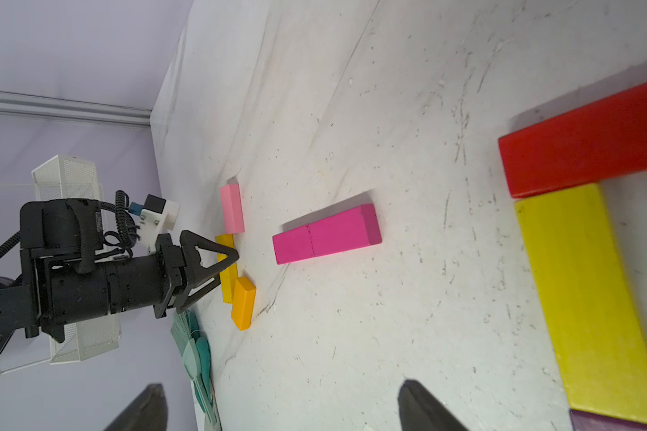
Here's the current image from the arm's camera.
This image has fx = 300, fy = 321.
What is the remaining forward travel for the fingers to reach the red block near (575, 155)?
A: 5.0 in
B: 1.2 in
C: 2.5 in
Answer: C
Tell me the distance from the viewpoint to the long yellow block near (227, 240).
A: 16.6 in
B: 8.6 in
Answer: A
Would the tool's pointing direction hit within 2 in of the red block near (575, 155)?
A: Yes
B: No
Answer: B
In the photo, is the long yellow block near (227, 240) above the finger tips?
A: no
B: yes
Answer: B
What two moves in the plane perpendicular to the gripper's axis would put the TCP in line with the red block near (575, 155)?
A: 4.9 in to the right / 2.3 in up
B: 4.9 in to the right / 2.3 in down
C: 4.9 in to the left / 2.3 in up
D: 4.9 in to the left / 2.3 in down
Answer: A
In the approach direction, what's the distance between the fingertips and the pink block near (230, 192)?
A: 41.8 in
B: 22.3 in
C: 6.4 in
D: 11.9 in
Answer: D
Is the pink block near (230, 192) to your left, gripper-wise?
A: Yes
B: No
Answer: A
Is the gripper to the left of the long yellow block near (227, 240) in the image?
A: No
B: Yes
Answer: A
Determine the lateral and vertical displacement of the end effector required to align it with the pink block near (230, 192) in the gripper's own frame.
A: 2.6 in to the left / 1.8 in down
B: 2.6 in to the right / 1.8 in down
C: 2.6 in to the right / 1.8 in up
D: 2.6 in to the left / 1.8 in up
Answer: A
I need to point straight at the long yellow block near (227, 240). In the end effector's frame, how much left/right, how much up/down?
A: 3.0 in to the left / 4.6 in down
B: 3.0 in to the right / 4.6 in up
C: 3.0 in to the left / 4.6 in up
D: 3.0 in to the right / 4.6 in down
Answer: A
